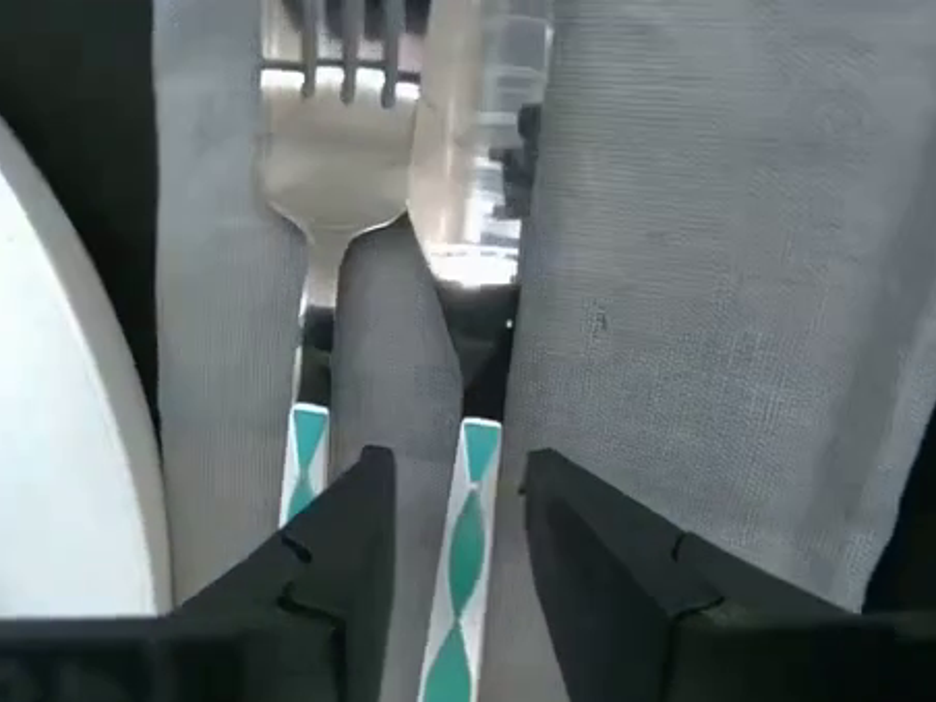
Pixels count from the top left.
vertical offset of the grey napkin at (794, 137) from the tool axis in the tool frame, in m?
0.053 up

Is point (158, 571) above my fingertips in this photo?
no

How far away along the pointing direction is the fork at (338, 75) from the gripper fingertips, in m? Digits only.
0.021

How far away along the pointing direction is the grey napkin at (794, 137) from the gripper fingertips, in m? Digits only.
0.007

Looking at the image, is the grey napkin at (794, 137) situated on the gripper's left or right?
right

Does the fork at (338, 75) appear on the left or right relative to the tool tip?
left

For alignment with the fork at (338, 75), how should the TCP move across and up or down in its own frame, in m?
0.022 left / 0.062 up

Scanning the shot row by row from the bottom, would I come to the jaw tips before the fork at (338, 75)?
yes

